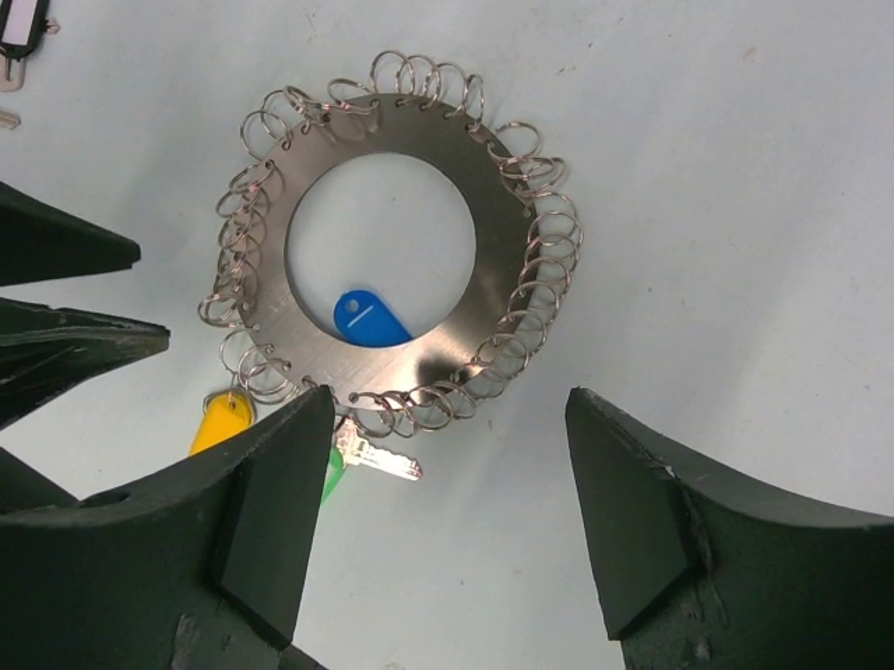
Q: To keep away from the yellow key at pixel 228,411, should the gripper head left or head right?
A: right
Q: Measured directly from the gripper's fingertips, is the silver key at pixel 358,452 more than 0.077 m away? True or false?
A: true
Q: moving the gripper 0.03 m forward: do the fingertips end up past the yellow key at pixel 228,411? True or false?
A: false
